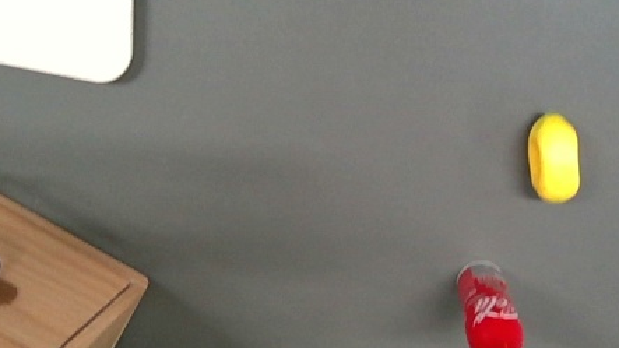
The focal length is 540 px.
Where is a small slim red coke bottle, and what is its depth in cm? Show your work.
Position in the image: (493, 327)
Edges: (468, 338), (520, 325)
Apparent size = √((520 − 468)² + (338 − 325)²) = 54 px
Actual size ≈ 4.8 cm
Distance = focal length × actual size / apparent size = 540 × 4.8 / 54 = 48.0 cm
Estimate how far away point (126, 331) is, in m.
0.629
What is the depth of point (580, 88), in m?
0.524
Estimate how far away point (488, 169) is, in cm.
55.5
